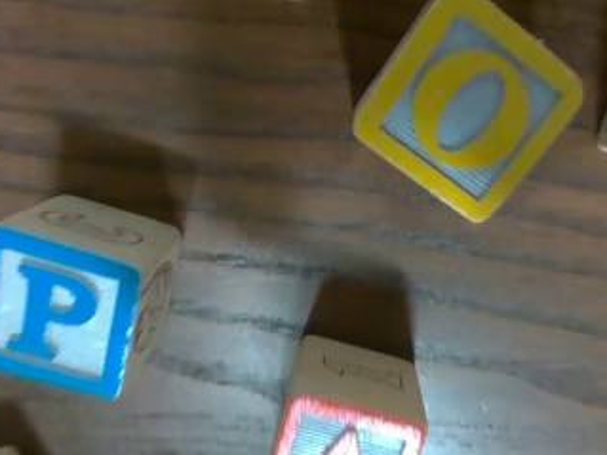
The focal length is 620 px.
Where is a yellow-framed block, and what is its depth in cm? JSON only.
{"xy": [510, 141], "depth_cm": 10.7}
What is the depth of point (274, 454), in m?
0.132
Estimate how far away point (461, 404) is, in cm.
16.0
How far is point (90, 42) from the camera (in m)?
0.130
